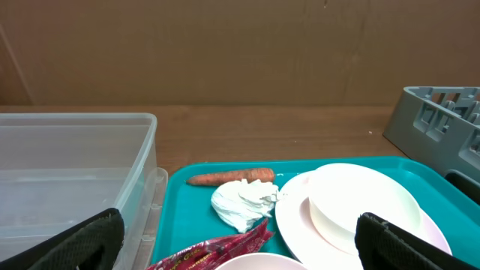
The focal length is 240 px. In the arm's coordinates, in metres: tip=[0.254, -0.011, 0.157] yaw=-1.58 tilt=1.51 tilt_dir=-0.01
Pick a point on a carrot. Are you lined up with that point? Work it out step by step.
Carrot: at (212, 179)
Where the gripper would land, going straight down: below the picture
Gap right in the picture ≈ -0.031 m
Gap up in the picture ≈ 0.206 m
Picture right, in the arm's axes = (cos(yaw), sin(yaw)) = (cos(-1.58), sin(-1.58)) = (-0.009, -1.000)
Picture up, in the arm's axes = (-sin(yaw), cos(yaw)) = (1.000, -0.009)
Move = gap right × picture right + gap up × picture up = -0.031 × (-0.009, -1.000) + 0.206 × (1.000, -0.009) = (0.206, 0.029) m
Goal = tip + move = (0.254, -0.011) + (0.206, 0.029) = (0.460, 0.018) m
Distance to move = √(0.206² + 0.029²) = 0.208 m
Lined up (within 0.02 m)? 0.208 ≥ 0.02, so no
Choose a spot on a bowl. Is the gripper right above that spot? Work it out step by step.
Bowl: at (352, 190)
Where the gripper would land, going straight down: below the picture
Gap right in the picture ≈ 0.140 m
Gap up in the picture ≈ 0.151 m
Picture right, in the arm's axes = (cos(yaw), sin(yaw)) = (cos(-1.58), sin(-1.58)) = (-0.009, -1.000)
Picture up, in the arm's axes = (-sin(yaw), cos(yaw)) = (1.000, -0.009)
Move = gap right × picture right + gap up × picture up = 0.140 × (-0.009, -1.000) + 0.151 × (1.000, -0.009) = (0.150, -0.141) m
Goal = tip + move = (0.254, -0.011) + (0.150, -0.141) = (0.404, -0.152) m
Distance to move = √(0.150² + (-0.141)²) = 0.206 m
Lined up (within 0.02 m)? 0.206 ≥ 0.02, so no
